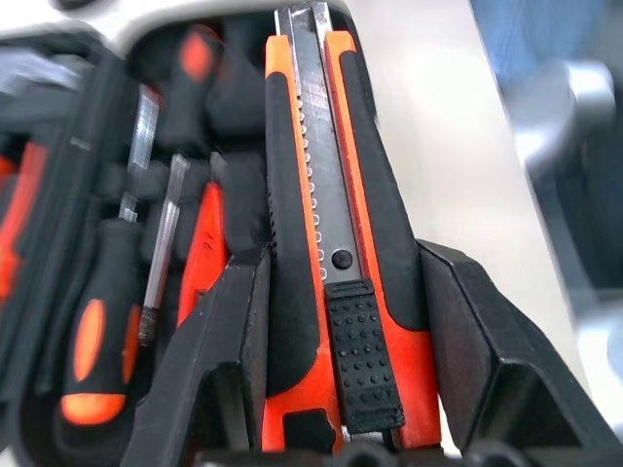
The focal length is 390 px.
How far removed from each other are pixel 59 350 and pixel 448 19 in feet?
0.917

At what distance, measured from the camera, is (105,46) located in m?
0.227

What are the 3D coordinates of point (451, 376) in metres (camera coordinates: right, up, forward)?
(0.027, -0.027, 0.074)

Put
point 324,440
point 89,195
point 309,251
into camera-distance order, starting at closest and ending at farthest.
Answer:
point 324,440 < point 309,251 < point 89,195

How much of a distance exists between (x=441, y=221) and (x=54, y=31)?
0.851 ft

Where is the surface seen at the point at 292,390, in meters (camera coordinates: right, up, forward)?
(-0.004, -0.033, 0.082)

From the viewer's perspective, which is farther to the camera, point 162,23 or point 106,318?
point 162,23

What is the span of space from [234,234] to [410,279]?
9.3cm

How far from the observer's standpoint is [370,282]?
0.094 m

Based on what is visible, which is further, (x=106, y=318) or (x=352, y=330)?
(x=106, y=318)

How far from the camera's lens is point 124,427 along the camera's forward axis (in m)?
0.139

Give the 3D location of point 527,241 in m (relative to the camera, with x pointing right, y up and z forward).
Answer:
(0.097, -0.002, 0.171)

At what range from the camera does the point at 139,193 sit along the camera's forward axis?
0.592 ft

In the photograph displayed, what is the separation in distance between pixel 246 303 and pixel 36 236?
0.482ft

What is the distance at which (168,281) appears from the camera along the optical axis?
166mm

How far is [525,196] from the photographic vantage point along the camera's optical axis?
0.181m

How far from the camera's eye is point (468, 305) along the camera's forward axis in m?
0.068

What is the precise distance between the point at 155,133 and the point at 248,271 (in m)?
0.152

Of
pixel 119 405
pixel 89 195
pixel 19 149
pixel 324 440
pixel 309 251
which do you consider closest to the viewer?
pixel 324 440

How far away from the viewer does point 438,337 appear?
3.21 inches

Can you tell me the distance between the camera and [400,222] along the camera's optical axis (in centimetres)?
10.3

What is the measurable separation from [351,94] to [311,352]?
8.2 centimetres

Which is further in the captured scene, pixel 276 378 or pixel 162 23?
pixel 162 23
